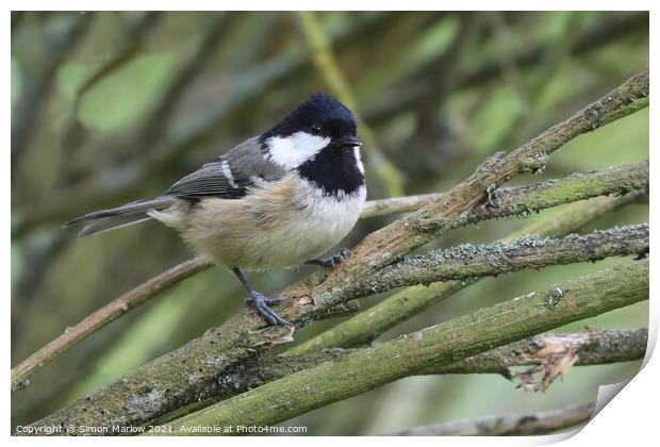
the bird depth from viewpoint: 397 millimeters
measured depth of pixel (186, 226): 423 millimeters
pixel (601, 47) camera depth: 489 millimeters
